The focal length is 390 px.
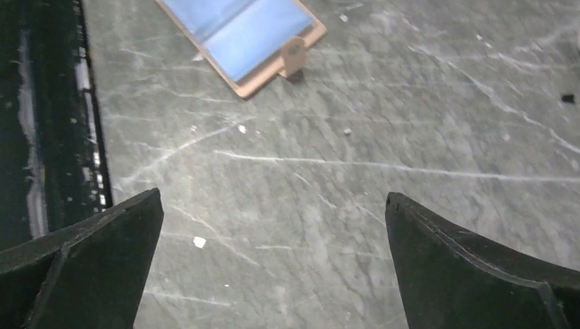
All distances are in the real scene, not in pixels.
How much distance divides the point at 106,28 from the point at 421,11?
1.038 ft

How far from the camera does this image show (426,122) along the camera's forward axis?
1.083 ft

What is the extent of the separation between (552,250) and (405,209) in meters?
0.24

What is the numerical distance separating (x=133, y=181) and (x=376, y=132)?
0.23 meters

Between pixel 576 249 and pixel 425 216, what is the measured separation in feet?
0.85

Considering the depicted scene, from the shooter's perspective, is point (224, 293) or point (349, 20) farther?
point (349, 20)

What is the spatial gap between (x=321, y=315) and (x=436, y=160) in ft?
0.52

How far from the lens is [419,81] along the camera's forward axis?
0.34 metres

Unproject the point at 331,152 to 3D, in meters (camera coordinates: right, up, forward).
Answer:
(0.036, 0.010, 0.336)

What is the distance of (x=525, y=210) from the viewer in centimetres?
30.6

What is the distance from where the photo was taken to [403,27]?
350 mm

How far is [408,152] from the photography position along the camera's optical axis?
1.072 ft

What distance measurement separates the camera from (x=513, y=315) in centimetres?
6.7

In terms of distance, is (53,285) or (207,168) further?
(207,168)

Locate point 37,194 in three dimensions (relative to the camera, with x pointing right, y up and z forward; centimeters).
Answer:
(-24.0, -2.9, 36.1)

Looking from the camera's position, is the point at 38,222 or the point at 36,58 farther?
the point at 36,58

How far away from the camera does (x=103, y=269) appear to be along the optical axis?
10.3 centimetres

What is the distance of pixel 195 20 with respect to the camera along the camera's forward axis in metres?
0.37

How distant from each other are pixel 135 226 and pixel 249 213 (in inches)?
8.35

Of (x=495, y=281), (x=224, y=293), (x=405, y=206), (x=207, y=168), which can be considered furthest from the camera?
(x=207, y=168)

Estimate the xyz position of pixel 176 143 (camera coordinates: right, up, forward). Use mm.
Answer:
(-106, 20, 357)

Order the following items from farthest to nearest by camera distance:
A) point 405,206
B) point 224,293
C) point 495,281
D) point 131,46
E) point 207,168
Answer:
1. point 131,46
2. point 207,168
3. point 224,293
4. point 405,206
5. point 495,281

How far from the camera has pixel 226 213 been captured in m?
0.34
